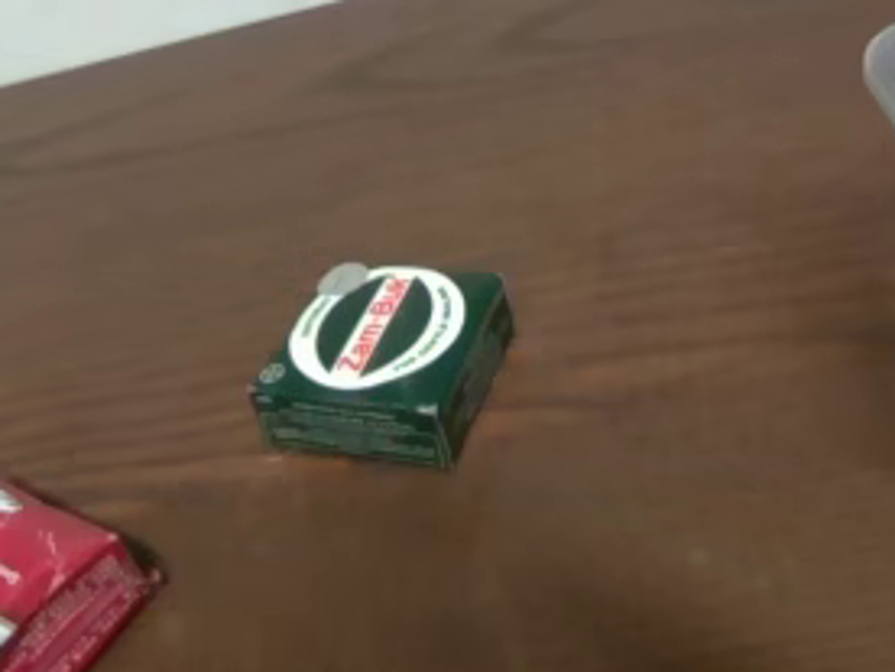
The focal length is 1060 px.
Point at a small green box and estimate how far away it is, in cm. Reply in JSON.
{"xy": [368, 391], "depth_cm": 30.8}
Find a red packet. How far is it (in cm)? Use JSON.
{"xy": [30, 579], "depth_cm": 27.0}
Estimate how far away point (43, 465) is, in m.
0.353
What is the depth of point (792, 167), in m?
0.388
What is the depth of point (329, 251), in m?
0.414
